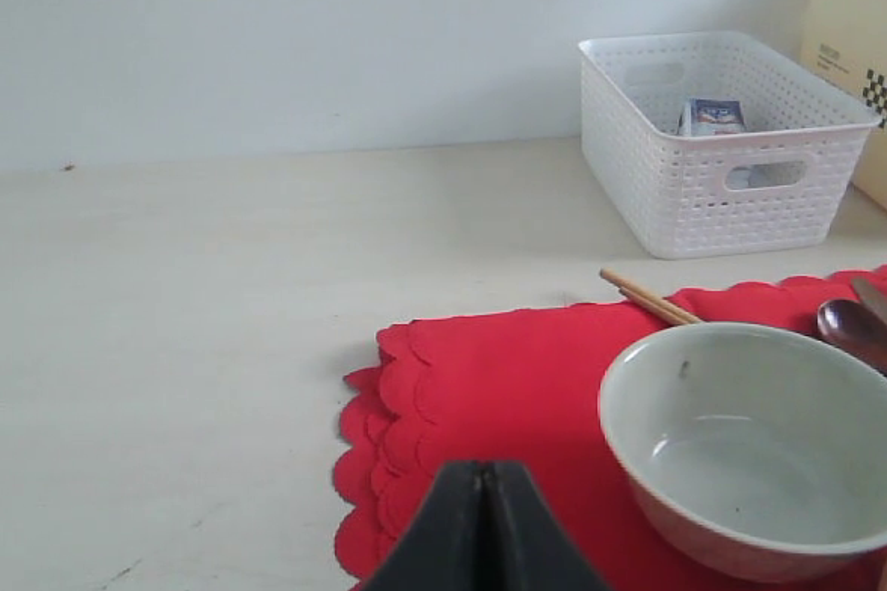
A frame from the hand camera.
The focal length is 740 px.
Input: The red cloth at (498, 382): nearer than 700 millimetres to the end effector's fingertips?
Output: yes
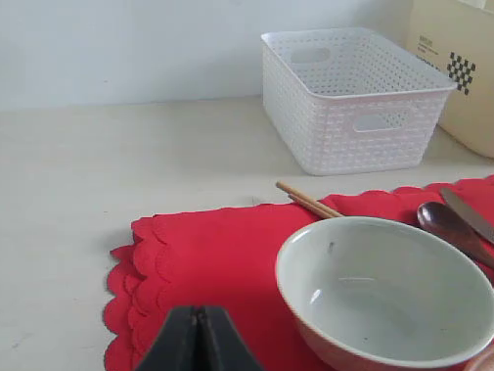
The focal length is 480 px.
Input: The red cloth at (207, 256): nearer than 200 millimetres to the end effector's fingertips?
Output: no
